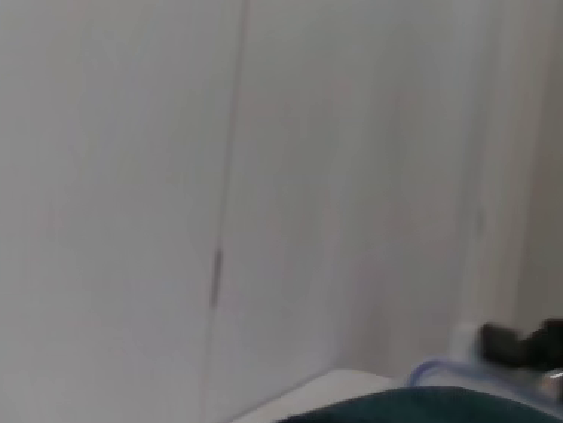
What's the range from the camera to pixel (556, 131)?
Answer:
The camera sees pixel (556, 131) at a depth of 1711 millimeters.
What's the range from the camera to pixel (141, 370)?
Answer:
The camera sees pixel (141, 370) at a depth of 636 millimeters.
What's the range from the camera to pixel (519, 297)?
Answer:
The camera sees pixel (519, 297) at a depth of 1775 millimeters.
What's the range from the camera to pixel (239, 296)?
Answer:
The camera sees pixel (239, 296) at a depth of 739 millimeters.
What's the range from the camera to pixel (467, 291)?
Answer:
The camera sees pixel (467, 291) at a depth of 1384 millimeters.
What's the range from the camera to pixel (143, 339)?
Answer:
The camera sees pixel (143, 339) at a depth of 631 millimeters.
